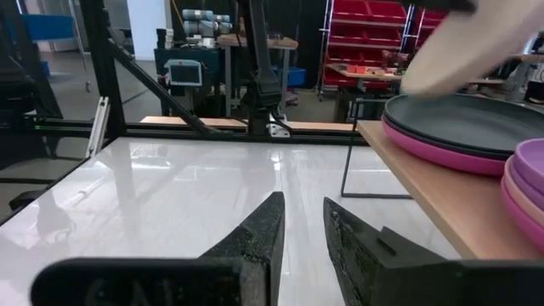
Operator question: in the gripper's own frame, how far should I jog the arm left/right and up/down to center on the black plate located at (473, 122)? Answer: right by 26.3 centimetres, down by 3.5 centimetres
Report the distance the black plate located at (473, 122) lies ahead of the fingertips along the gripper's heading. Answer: around 27.0 centimetres
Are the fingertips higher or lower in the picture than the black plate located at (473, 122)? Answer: lower
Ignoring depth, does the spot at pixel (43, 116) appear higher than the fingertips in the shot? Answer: yes
